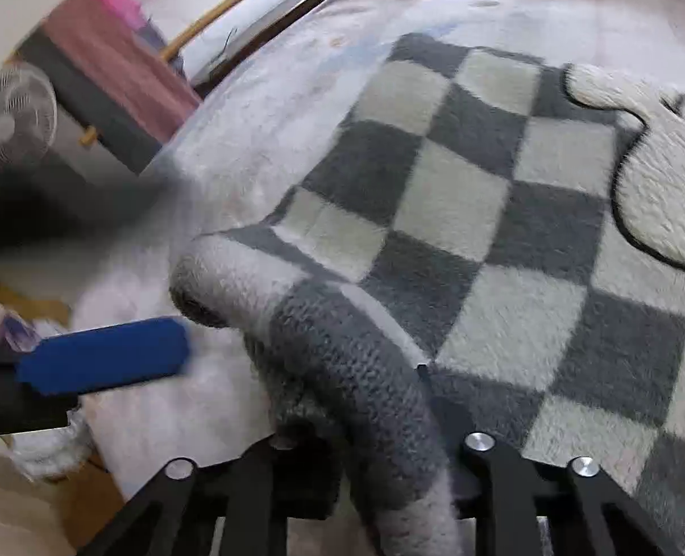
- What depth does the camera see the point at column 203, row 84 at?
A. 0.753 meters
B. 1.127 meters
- B. 1.127 meters
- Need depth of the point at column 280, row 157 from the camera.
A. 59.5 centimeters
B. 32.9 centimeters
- B. 32.9 centimeters
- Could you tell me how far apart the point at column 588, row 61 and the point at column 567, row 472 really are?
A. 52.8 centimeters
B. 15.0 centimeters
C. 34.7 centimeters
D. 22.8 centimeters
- C. 34.7 centimeters
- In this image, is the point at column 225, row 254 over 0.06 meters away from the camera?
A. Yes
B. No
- A. Yes
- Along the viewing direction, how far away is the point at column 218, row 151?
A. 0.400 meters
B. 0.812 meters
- A. 0.400 meters
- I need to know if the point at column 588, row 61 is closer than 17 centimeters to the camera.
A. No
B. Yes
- A. No
